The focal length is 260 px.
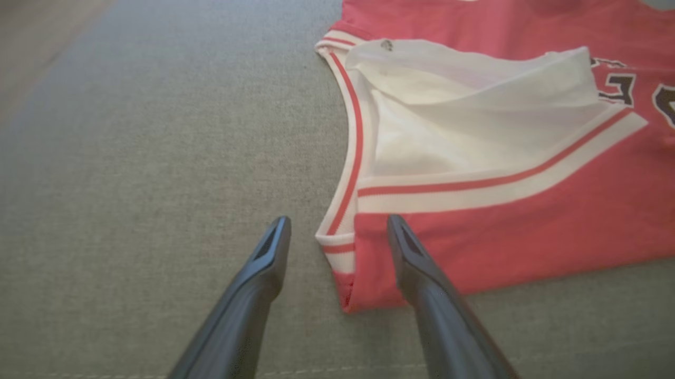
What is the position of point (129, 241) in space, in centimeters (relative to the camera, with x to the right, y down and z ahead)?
(-9.9, 2.9, 12.1)

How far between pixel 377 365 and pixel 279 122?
0.131 metres

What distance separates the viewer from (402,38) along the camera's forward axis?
7.13 inches

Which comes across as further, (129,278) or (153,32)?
(153,32)

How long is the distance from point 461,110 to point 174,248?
16.0 cm

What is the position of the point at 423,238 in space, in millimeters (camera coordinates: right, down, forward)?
(38, 25, 114)

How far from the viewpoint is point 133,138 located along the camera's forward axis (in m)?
0.148

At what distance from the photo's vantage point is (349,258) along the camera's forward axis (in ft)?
0.372

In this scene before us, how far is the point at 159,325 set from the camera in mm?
110

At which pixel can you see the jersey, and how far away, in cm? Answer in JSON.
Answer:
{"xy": [474, 158], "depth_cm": 13.1}

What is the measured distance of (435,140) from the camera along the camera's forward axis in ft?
0.423

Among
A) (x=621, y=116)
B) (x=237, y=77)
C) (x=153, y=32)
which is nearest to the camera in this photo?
(x=621, y=116)

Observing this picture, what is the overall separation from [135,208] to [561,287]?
211 millimetres

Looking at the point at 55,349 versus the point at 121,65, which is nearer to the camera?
the point at 55,349

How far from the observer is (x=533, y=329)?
11.4cm

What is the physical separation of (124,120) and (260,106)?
8.4 cm

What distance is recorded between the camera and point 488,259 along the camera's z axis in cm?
11.6

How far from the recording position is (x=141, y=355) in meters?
0.106
